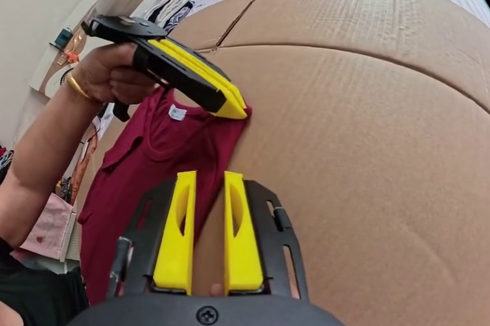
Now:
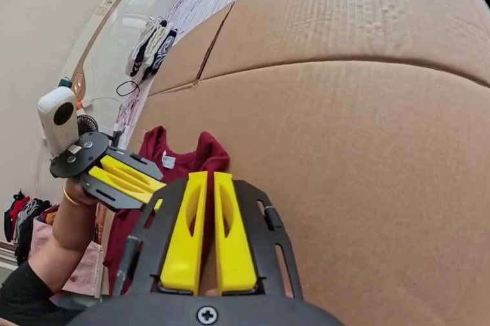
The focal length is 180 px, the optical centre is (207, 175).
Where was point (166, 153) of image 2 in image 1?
[175, 106]
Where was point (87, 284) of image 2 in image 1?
[54, 246]
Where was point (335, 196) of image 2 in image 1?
[348, 146]
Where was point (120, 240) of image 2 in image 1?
[102, 199]
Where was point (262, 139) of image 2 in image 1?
[284, 99]
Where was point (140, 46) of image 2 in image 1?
[155, 10]
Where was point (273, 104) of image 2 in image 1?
[297, 74]
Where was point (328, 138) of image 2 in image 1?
[344, 105]
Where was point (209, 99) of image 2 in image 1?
[230, 63]
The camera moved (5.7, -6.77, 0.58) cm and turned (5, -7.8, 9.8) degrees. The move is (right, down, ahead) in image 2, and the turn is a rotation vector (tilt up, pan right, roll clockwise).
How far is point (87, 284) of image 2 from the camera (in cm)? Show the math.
Same point in image 1: (54, 246)
Lens distortion: too large to triangulate
Depth ≈ 150.5 cm
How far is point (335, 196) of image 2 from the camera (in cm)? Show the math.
Same point in image 1: (348, 146)
Lens distortion: too large to triangulate
Depth ≈ 14.4 cm
